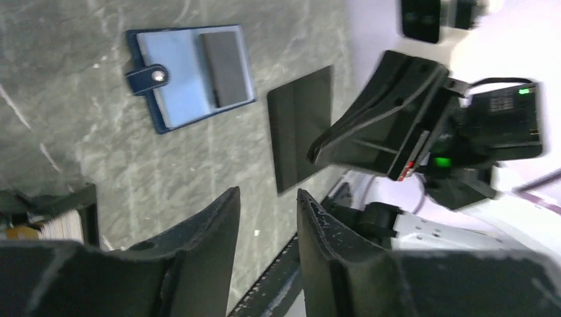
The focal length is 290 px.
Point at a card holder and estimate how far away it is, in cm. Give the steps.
Pixel: (192, 79)
Opposite edges: (178, 28), (198, 121)
Size in the image = sqrt((198 - 178)^2 + (121 - 28)^2) = 95 px
Real size ≈ 10.2 cm
Depth = focal length * real size / size in the image = 290 * 10.2 / 95 = 31.1 cm
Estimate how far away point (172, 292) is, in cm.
6.3
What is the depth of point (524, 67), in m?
0.530
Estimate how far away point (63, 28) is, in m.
0.234
